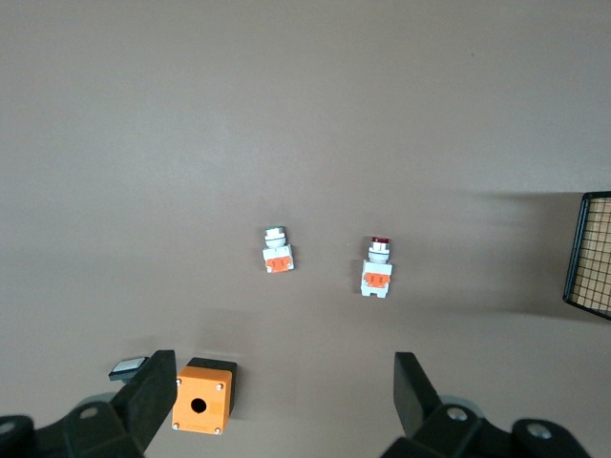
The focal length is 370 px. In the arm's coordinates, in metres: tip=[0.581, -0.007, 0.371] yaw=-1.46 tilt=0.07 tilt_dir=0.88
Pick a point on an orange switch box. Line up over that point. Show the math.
Orange switch box: pixel (206, 381)
Where the gripper would land: (314, 265)
Gap right in the picture ≈ -0.146 m
Gap up in the picture ≈ -0.150 m
Picture right, in the arm's axes = (cos(yaw), sin(yaw)) = (cos(-1.46), sin(-1.46)) = (0.111, -0.994)
Picture up, in the arm's axes = (-sin(yaw), cos(yaw)) = (0.994, 0.111)
Move = gap right * picture right + gap up * picture up = -0.146 * (0.111, -0.994) + (-0.150) * (0.994, 0.111) = (-0.165, 0.128) m
Target = tip + move = (0.581, -0.007) + (-0.165, 0.128) = (0.416, 0.121) m
Distance to move = sqrt((-0.165)^2 + 0.128^2) = 0.209 m
Lined up to begin with (within 0.02 m)? 0.209 >= 0.02, so no
